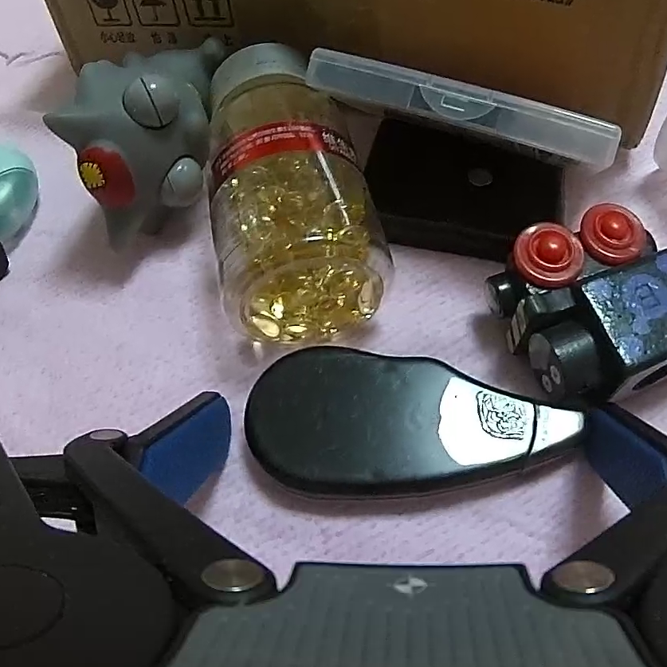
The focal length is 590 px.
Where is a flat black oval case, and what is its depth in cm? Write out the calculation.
Position in the image: (406, 429)
Opposite edges: (245, 411), (570, 452)
Apparent span = √((570 - 245)² + (452 - 411)²) = 328 px
Physical span ≈ 8.0 cm
Depth = focal length × physical span / apparent span = 590 × 8.0 / 328 = 14.4 cm
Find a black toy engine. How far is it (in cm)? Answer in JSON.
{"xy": [598, 310], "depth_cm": 14.3}
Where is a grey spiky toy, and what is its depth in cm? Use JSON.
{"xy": [139, 147], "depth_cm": 15.6}
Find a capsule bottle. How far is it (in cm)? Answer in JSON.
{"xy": [291, 214], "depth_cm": 14.4}
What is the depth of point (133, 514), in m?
0.066
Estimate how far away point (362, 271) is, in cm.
15.2
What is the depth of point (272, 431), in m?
0.136
